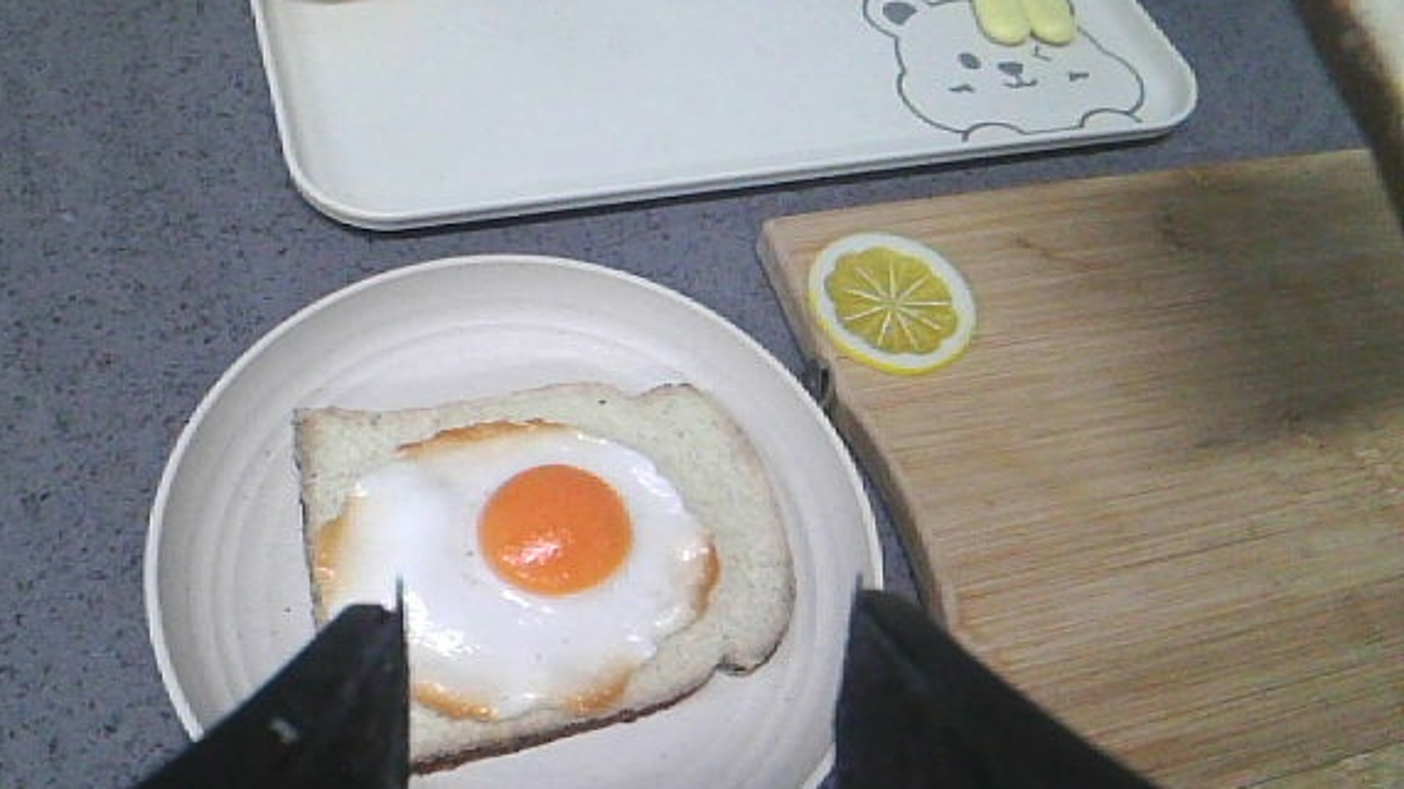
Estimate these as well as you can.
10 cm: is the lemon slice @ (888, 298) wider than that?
No
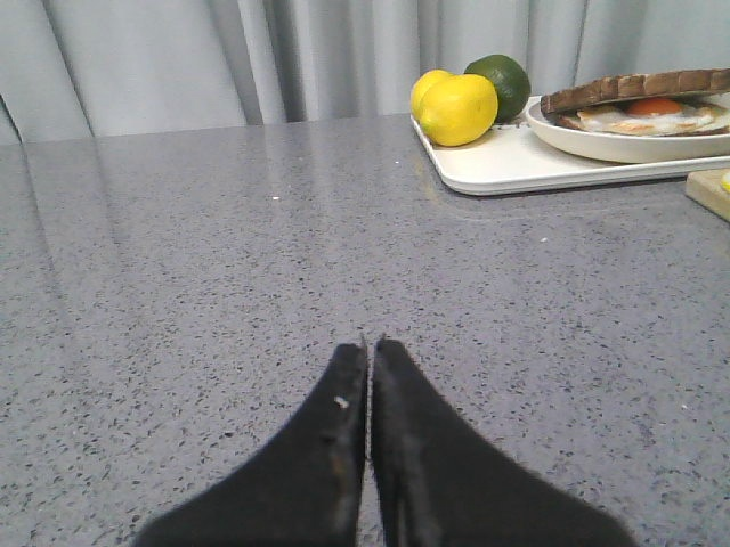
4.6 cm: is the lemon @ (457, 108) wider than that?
Yes
